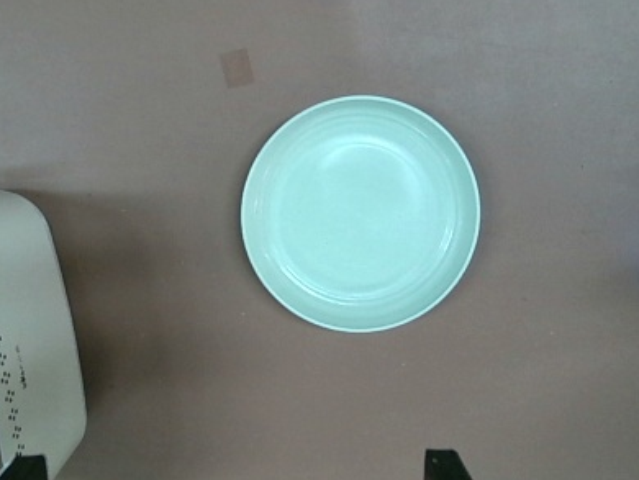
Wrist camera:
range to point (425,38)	535 mm
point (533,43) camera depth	540 mm
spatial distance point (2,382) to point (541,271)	442 mm
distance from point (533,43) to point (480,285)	211 mm
